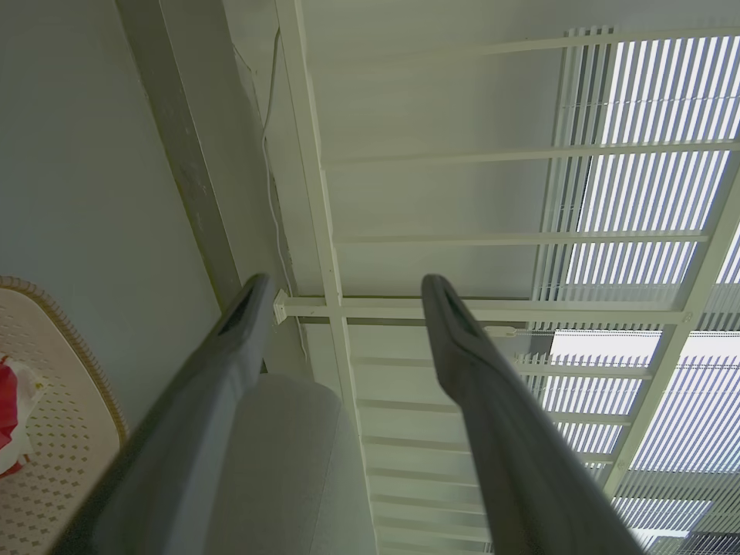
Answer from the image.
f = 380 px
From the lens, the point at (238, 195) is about 0.79 m away.
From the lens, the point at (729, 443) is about 1.29 m away.
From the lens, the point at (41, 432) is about 0.39 m away.
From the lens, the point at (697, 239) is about 0.81 m away.
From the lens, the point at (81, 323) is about 0.49 m away.
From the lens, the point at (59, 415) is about 0.39 m away.
